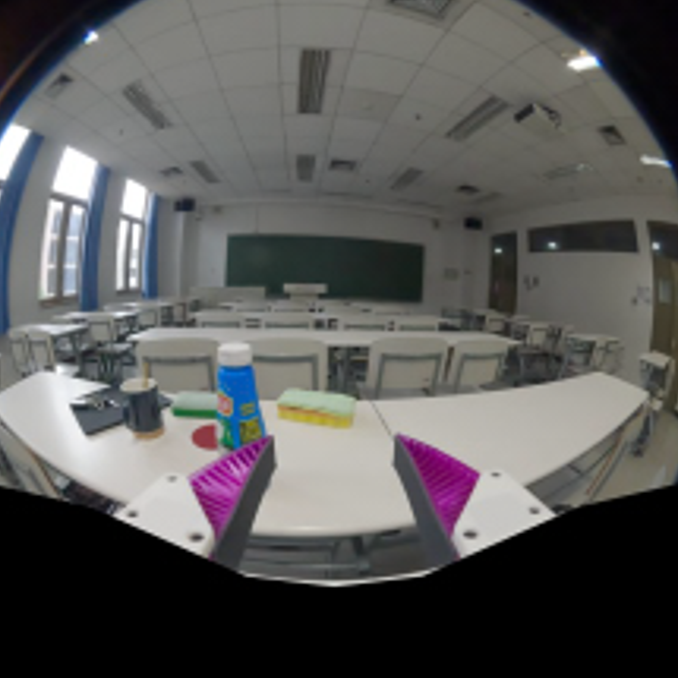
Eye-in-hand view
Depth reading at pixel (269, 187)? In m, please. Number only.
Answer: 4.71
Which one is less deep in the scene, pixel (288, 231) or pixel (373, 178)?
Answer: pixel (373, 178)
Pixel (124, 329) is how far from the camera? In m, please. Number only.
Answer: 2.36
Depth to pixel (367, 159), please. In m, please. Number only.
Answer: 3.42
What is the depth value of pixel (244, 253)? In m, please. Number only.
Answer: 5.51
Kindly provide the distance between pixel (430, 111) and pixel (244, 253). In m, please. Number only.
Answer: 4.66
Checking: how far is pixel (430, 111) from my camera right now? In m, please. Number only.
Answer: 1.96
